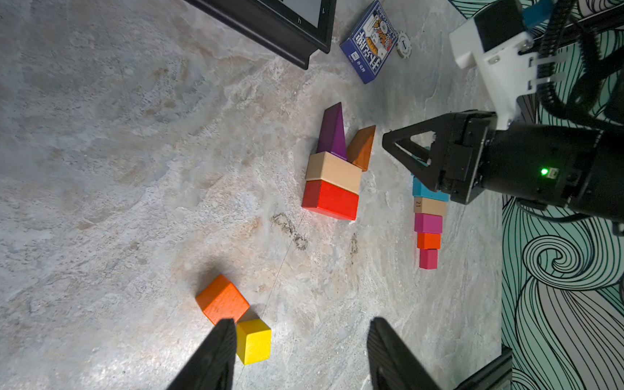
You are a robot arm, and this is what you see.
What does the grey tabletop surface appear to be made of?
It appears to be made of stone or a stone-effect material with a mottled finish.
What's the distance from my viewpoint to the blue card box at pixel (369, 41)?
318 millimetres
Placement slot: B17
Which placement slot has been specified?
The specified placement slot is B17.
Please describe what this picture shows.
The picture shows a view from above of a mottled grey surface with colourful blocks, a small blue box and part of a black-framed object on it, with a black robotic gripper reaching in from the right and two dark gripper fingers at the bottom edge.
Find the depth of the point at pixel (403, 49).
391 millimetres
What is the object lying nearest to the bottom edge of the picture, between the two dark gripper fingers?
It is a yellow cube-shaped block.
